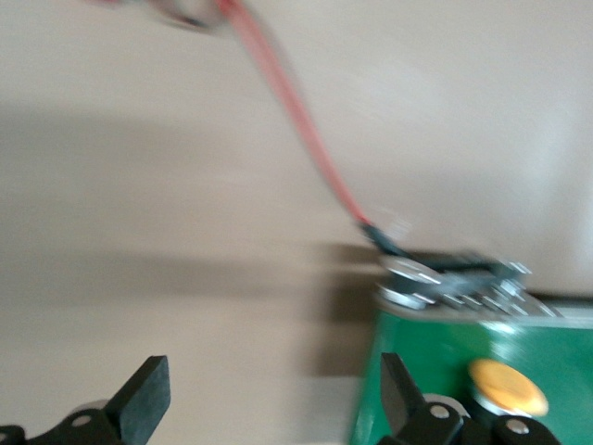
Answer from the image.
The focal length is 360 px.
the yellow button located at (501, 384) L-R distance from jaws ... 139 millimeters right
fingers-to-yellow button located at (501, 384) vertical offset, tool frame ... 43 millimeters down
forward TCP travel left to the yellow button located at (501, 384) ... 59 millimeters
